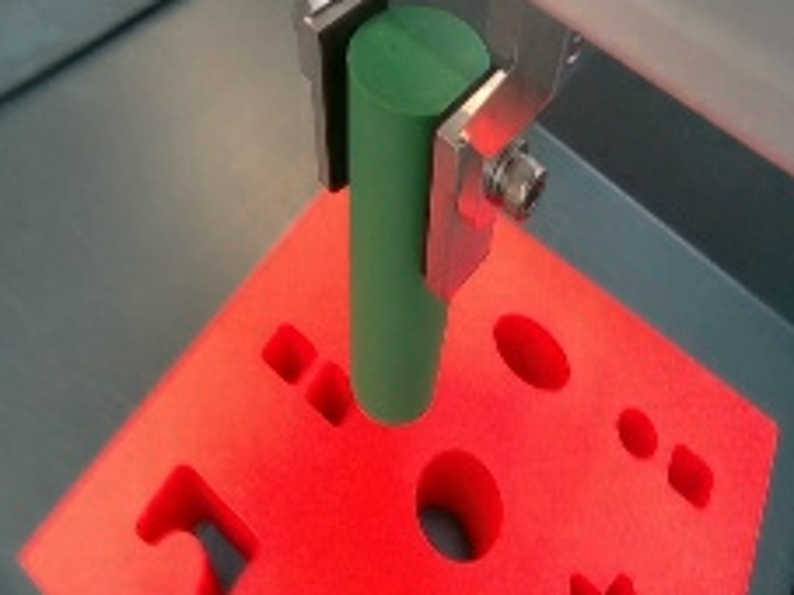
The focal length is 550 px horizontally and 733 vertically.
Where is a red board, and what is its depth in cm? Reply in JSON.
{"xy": [606, 491], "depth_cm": 22.8}
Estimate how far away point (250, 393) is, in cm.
23.2
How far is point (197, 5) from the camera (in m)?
0.421
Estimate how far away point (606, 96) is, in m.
0.360
